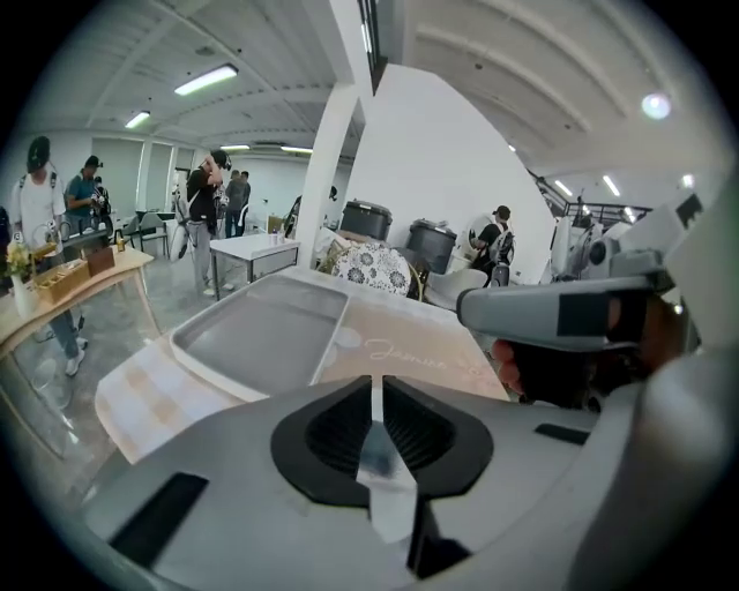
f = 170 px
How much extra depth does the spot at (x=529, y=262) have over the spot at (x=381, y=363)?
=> around 214.7 cm
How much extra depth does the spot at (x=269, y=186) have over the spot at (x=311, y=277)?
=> around 384.1 cm
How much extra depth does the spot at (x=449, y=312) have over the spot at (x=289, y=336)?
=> around 30.7 cm
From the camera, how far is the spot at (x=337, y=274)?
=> around 85.3 cm
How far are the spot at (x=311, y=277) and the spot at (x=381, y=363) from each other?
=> around 35.9 cm
